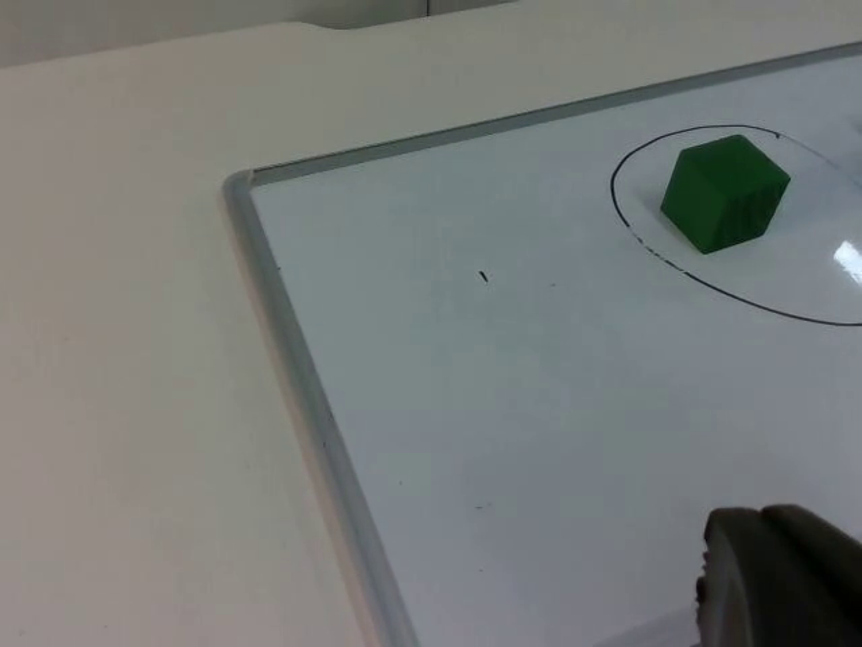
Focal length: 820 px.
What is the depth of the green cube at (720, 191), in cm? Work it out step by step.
Physical span ≈ 7.5 cm
Endpoints: (679, 156), (764, 229)
Span in pixels = sqrt((764 - 679)^2 + (229 - 156)^2) = 112 px
Depth = focal length * physical span / span in pixels = 820 * 7.5 / 112 = 54.9 cm
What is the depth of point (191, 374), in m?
0.470
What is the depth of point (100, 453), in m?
0.434
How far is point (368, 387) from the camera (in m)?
0.467
